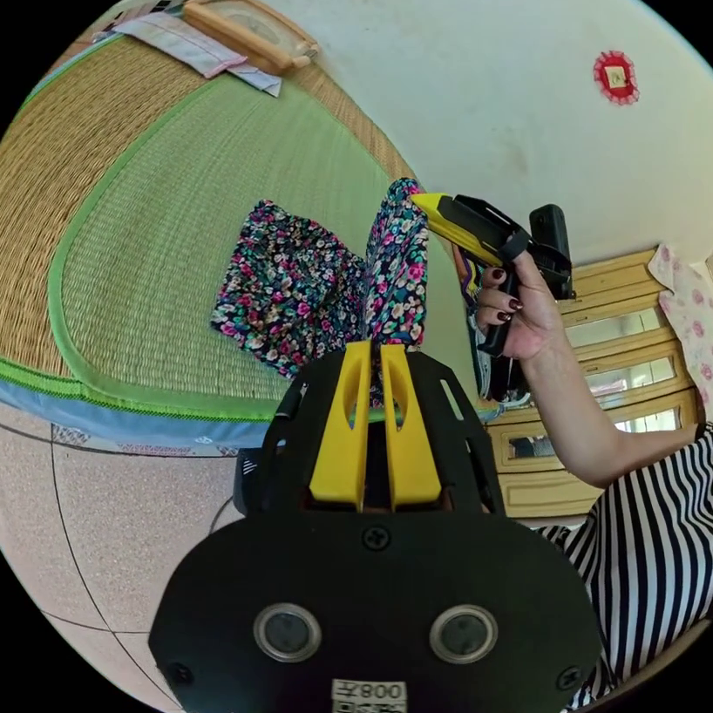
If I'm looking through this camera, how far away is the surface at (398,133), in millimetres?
653
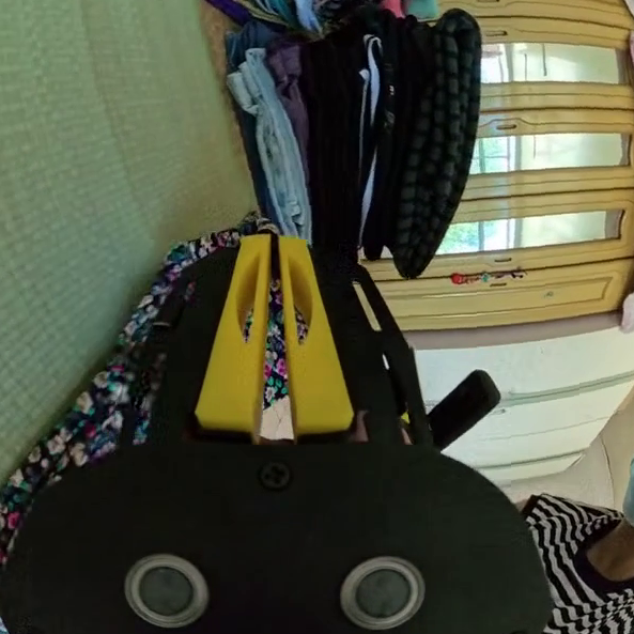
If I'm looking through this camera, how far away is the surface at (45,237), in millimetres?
122
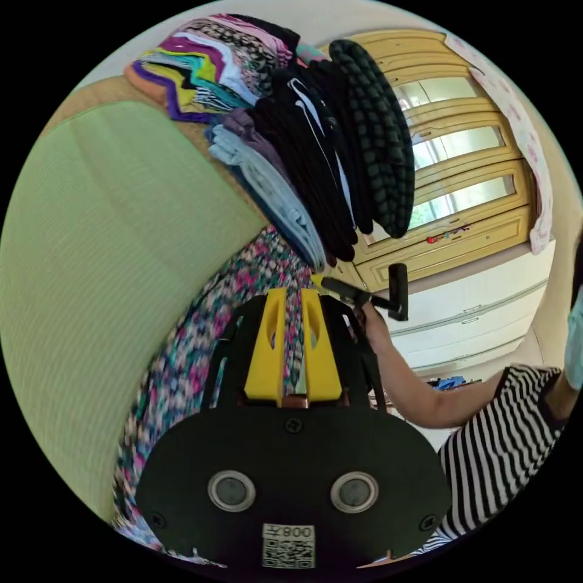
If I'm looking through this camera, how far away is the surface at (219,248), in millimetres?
237
